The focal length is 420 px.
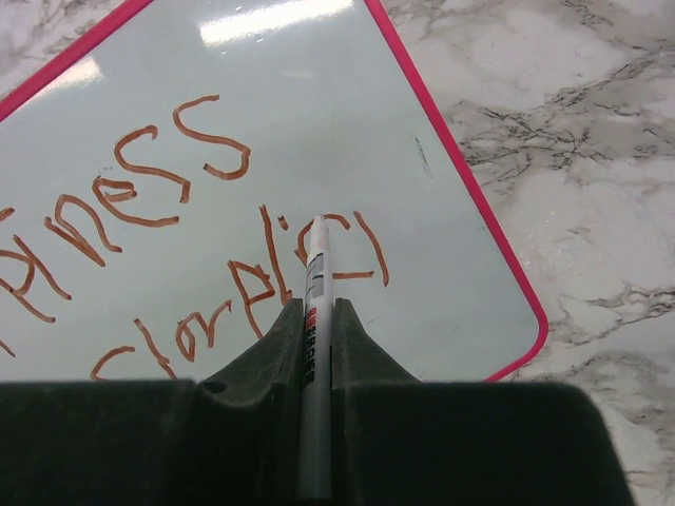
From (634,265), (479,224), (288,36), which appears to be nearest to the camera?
(288,36)

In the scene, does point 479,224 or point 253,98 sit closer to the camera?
point 253,98

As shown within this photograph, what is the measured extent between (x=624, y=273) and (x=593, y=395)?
8.5 centimetres

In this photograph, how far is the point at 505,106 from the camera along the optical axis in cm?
31.1

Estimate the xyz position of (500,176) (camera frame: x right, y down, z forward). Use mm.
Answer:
(117, -58, 304)

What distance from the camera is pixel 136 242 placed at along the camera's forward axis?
0.200 meters

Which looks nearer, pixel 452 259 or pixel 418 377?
pixel 452 259

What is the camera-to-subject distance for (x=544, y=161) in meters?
0.298

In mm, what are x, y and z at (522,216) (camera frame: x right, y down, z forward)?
(131, -28, 296)

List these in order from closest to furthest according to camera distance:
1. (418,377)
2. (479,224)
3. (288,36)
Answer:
1. (288,36)
2. (479,224)
3. (418,377)

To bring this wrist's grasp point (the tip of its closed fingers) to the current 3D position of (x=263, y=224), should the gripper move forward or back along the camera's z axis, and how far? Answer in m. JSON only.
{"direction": "forward", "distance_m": 0.055}

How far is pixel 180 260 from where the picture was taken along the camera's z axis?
0.676 feet

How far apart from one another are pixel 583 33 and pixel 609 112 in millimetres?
66

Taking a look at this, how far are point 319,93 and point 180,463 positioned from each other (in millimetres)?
178

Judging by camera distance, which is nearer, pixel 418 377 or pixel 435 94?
pixel 418 377

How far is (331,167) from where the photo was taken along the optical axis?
198 mm

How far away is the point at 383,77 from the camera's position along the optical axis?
186mm

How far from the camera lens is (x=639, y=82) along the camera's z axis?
0.958 feet

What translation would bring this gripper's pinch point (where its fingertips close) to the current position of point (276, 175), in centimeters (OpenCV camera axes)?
(-2.4, -5.8, 4.7)

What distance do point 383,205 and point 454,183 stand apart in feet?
0.123

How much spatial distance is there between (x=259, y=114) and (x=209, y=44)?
34 millimetres

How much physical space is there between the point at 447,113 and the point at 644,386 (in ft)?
0.763

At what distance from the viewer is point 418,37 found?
0.335m

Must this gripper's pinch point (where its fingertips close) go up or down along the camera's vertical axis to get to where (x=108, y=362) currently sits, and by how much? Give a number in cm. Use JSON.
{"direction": "down", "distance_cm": 3.8}

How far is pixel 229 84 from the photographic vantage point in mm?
180

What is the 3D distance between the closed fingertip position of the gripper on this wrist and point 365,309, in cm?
8.3

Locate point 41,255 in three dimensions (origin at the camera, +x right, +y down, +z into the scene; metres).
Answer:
(-0.144, 0.000, 0.197)
